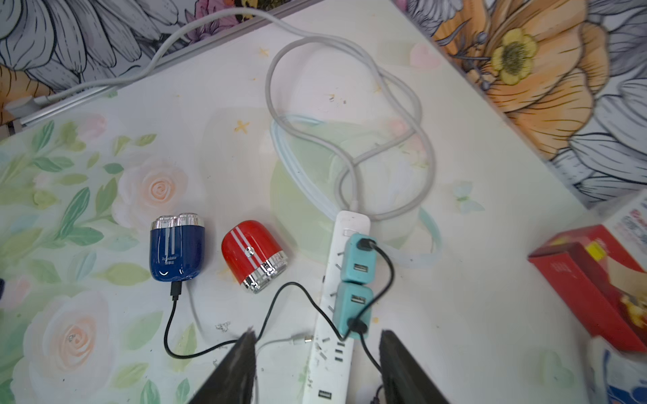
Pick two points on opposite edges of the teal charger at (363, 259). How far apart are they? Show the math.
Actual size ≈ 2.9 cm
Edge pixels: (343, 256), (376, 261)
Apparent size = √((376 - 343)² + (261 - 256)²) = 33 px
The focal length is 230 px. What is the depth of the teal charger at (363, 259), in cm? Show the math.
Depth = focal length × actual size / apparent size = 230 × 2.9 / 33 = 20.2 cm
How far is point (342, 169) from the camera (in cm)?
30.1
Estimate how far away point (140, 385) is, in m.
0.233
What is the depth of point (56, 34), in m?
0.317
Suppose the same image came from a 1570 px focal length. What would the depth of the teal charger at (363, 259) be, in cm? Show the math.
Depth = focal length × actual size / apparent size = 1570 × 2.9 / 33 = 138.0 cm
